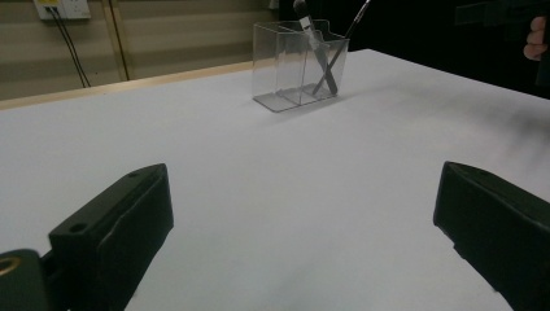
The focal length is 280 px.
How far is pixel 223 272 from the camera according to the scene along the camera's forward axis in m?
0.177

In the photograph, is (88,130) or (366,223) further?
(88,130)

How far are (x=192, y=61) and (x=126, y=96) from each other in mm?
1286

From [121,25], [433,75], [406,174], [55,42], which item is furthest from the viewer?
[121,25]

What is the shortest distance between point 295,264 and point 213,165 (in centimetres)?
12.6

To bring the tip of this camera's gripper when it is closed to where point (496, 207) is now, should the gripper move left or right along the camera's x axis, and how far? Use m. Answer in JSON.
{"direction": "right", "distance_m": 0.045}

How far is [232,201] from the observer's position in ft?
0.756

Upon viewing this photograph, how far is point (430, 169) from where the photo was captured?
289 mm

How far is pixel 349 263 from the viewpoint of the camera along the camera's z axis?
189 millimetres

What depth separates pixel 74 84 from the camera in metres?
1.240

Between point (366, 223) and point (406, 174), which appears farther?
point (406, 174)

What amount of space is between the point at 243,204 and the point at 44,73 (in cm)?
136.0

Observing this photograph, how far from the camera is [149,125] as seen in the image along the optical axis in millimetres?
322

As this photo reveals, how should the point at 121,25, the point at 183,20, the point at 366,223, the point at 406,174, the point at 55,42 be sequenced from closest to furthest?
1. the point at 366,223
2. the point at 406,174
3. the point at 55,42
4. the point at 121,25
5. the point at 183,20

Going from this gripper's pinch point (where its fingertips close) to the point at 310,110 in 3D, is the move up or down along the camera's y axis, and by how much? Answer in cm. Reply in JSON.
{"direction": "up", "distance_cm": 6.7}

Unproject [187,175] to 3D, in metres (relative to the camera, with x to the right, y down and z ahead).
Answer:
(-0.078, 0.018, 0.253)

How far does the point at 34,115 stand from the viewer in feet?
1.043

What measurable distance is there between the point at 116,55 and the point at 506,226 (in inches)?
60.87

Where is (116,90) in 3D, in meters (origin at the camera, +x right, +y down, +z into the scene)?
(-0.256, -0.105, 0.451)

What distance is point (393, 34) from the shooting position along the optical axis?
3.675ft

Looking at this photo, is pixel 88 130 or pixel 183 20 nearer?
pixel 88 130

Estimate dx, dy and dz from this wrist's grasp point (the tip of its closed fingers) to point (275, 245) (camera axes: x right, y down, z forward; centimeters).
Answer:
(-1.0, 5.7, 8.5)

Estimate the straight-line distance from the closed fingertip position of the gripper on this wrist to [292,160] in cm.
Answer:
17.3

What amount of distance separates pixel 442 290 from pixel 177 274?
16.8 centimetres

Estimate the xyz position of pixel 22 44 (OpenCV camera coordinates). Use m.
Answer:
(-0.964, -0.424, 1.069)

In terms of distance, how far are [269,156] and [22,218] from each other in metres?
0.201

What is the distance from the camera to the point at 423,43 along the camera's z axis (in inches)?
40.48
